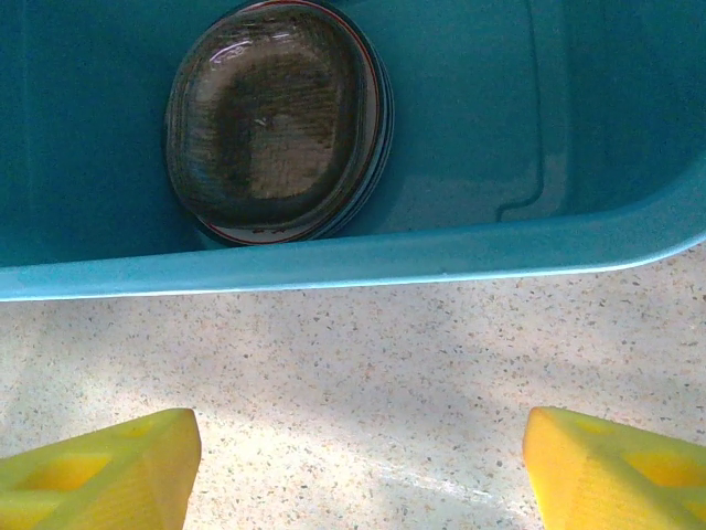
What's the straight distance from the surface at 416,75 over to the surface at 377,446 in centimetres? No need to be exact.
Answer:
around 26 cm
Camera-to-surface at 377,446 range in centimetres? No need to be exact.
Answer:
around 31 cm
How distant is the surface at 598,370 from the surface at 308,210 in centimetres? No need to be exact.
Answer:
around 21 cm
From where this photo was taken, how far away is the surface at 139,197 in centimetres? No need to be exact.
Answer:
around 31 cm
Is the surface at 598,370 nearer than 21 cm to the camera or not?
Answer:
no
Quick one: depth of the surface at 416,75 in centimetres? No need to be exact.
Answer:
around 30 cm
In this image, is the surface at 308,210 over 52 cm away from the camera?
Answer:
no
